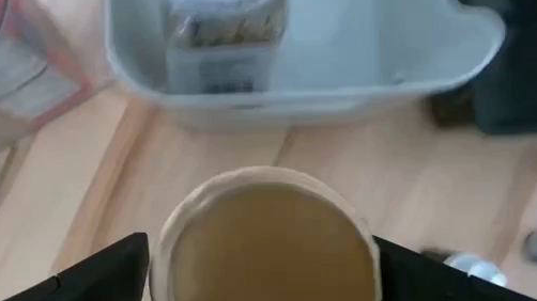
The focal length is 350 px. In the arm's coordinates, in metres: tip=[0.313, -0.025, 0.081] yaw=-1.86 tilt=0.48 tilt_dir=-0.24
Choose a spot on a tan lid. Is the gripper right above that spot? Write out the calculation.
Tan lid: at (265, 269)
Going straight down, the gripper lands at: (253, 251)
Gap right in the image ≈ 0.001 m
Gap up in the image ≈ -0.004 m
Image right, in the arm's axes = (cos(yaw), sin(yaw)) = (cos(-1.86), sin(-1.86)) = (-0.285, -0.958)
Image up, in the arm's axes = (-sin(yaw), cos(yaw)) = (0.958, -0.285)
Move = gap right × image right + gap up × image up = 0.001 × (-0.285, -0.958) + (-0.004) × (0.958, -0.285) = (-0.004, 0.000) m
New position = tip + move = (0.313, -0.025) + (-0.004, 0.000) = (0.309, -0.025) m
Distance to move = √((-0.004)² + 0.000²) = 0.004 m
Lined up (within 0.02 m)? 0.004 < 0.02, so yes
